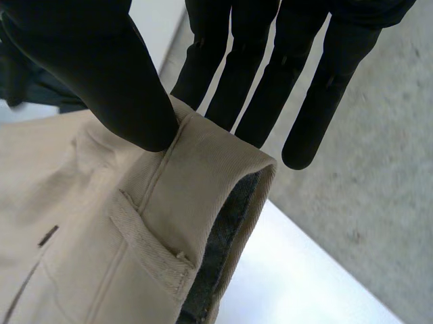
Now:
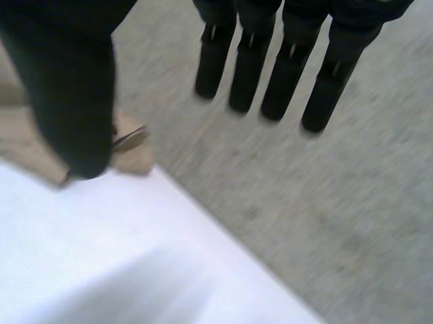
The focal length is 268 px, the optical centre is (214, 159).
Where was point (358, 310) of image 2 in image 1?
out of view
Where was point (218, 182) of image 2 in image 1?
[317, 205]
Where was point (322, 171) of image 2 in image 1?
out of view
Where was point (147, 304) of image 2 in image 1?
out of view
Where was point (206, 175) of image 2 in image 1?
[304, 197]
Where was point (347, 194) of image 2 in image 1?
out of view
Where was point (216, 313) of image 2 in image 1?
out of view
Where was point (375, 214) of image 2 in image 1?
out of view
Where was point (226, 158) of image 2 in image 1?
[324, 182]
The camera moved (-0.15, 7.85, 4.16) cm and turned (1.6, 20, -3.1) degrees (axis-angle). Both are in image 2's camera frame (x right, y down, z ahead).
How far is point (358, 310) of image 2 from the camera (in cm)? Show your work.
Match in image 1: out of view, so can't triangulate
Estimated depth ≈ 50.9 cm
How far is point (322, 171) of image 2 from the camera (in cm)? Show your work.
Match in image 1: out of view, so can't triangulate
Estimated depth ≈ 53.8 cm
